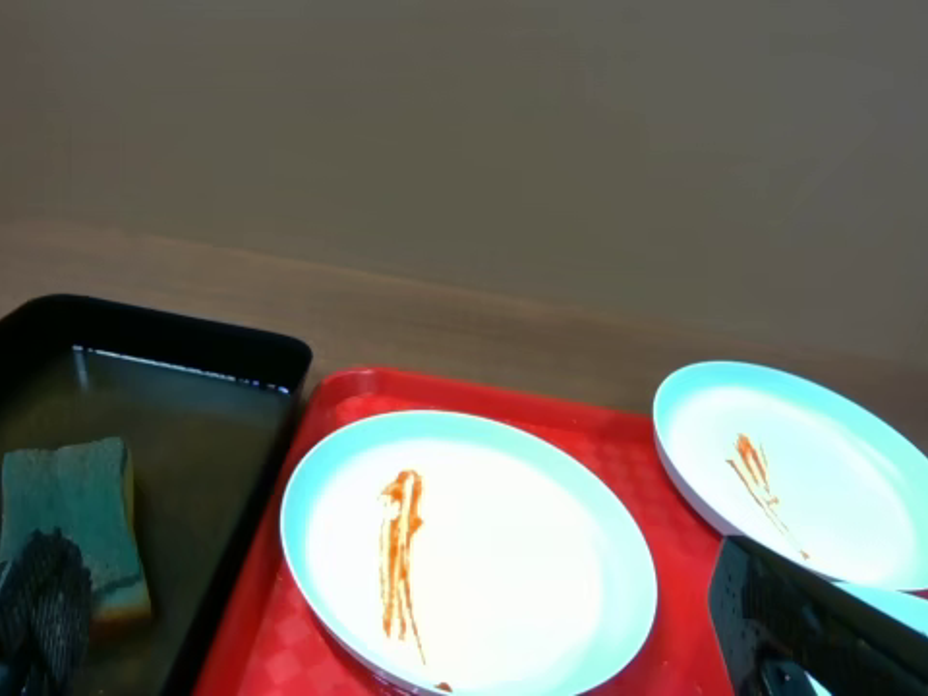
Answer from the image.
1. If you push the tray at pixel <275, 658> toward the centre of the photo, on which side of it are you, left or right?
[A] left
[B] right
[A]
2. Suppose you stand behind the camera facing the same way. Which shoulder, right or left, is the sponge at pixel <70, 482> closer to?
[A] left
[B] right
[A]
